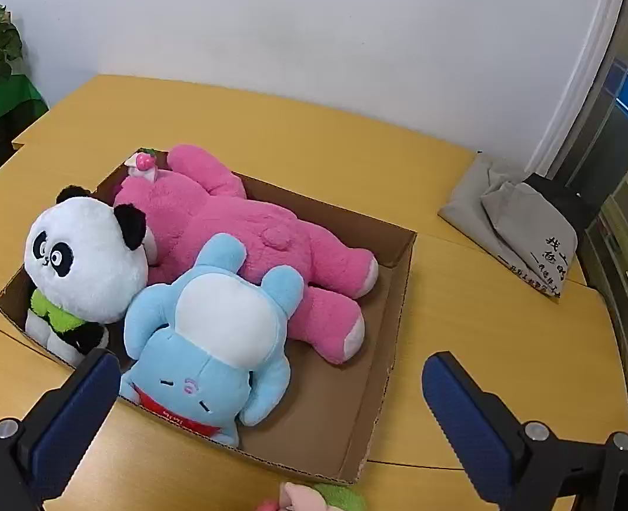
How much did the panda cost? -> Can't tell from the photo.
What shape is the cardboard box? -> It is rectangular, with low sides.
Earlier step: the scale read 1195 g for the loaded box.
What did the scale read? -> 1195 g
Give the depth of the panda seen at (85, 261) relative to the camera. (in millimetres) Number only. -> 298
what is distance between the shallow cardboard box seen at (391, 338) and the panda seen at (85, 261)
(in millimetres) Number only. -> 347
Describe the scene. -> Three plush toys, a panda, a pink one and a light blue one, lie in an open cardboard box on a yellow wooden table. A folded grey cloth item with dark writing sits near the far edge, and part of another soft toy shows at the bottom. Dark gripper fingers reach in from both sides.
